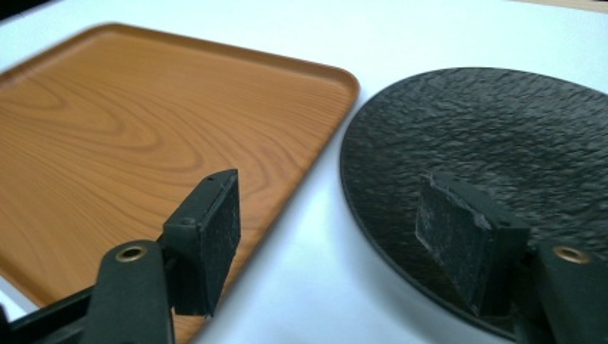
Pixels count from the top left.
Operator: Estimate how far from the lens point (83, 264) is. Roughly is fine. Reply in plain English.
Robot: Depth: 0.19 m.
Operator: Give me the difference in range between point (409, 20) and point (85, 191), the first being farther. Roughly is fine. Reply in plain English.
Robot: Estimated 0.13 m.
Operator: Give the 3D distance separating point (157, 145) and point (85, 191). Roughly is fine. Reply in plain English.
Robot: Estimated: 0.06 m.
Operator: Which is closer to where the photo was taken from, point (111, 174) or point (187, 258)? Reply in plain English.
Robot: That's point (187, 258).
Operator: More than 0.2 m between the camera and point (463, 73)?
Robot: yep
